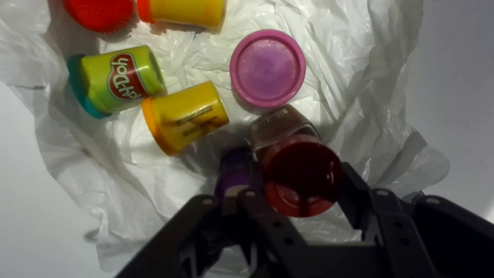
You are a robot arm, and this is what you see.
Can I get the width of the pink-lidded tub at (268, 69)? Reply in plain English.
About 5.1 cm across.
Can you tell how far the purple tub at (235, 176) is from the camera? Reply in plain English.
Around 21.2 cm.
